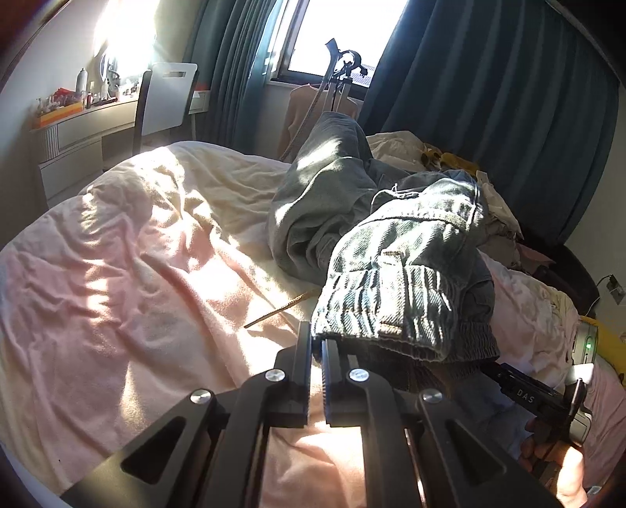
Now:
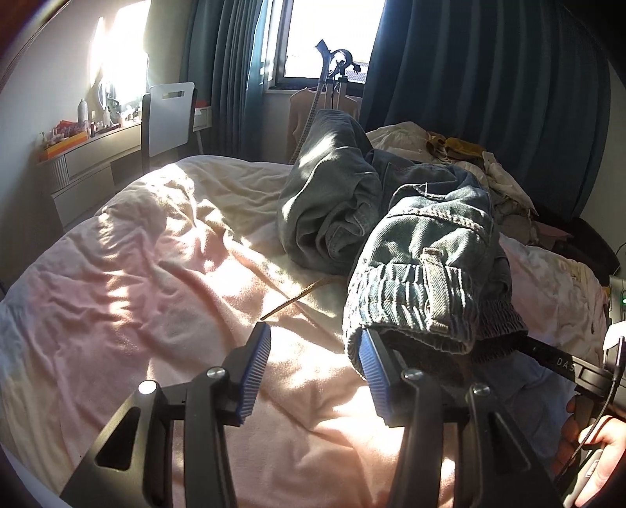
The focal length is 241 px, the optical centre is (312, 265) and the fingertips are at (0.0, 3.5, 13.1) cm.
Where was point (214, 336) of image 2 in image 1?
[196, 343]
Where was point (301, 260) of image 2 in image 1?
[289, 267]
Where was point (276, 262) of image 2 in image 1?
[263, 266]
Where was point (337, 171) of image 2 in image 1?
[338, 183]
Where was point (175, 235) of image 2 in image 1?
[160, 226]
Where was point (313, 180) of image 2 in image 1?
[312, 188]
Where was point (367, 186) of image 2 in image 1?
[366, 203]
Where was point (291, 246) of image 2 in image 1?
[281, 253]
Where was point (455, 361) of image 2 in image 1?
[439, 380]
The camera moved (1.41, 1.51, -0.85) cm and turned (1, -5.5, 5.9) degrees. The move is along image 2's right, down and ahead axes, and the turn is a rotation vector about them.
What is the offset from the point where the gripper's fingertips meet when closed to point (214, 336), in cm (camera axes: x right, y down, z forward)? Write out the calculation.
Same point in image 1: (196, 343)
Lens distortion: too large to triangulate
Estimated depth ≈ 19.8 cm
Right of the camera ≈ -8.9 cm
Down from the camera ≈ 6.4 cm
Offset = (right, down, depth) - fingertips = (-8.9, 6.4, 19.8) - (0.0, 3.5, 13.1) = (-8.9, 2.9, 6.7) cm
Is that point where the fingertips would close? no
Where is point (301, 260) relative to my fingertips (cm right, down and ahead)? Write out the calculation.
Same point in image 1: (289, 267)
Lens distortion: small
Corrected for the turn = (289, 267) rotated by (-1, 5.5, -5.9) degrees = (313, 272)
Shift in x = 313 - 301 = 12 px
Pixels from centre = 313 - 312 = 1 px
Depth = (focal length · move right - pixels from centre · move ahead) / shift = (241 · 1.41 - 1 · (-0.85)) / 12 = (339.81 - (-0.85)) / 12 = 340.66 / 12 = 28.4 cm
Right of the camera ≈ -1.4 cm
Down from the camera ≈ -0.7 cm
Offset = (right, down, depth) - fingertips = (-1.4, -0.7, 28.4) - (0.0, 3.5, 13.1) = (-1.4, -4.2, 15.3) cm
Is that point where the fingertips would close? no
